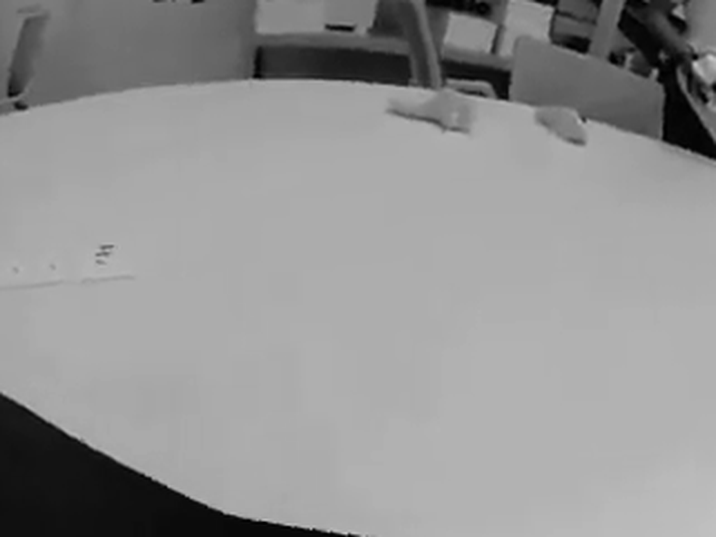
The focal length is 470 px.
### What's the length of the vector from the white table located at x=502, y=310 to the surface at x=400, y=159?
272 mm

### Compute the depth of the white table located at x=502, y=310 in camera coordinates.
323 mm

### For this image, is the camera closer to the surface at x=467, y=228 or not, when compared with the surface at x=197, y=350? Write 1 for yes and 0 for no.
0

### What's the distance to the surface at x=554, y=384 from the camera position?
269 mm

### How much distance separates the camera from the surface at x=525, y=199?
491 mm

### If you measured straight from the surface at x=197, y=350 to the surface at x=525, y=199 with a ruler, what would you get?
378 mm

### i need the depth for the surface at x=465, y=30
1863 mm

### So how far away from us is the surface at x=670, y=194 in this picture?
619 mm

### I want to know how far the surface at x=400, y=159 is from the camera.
538 mm

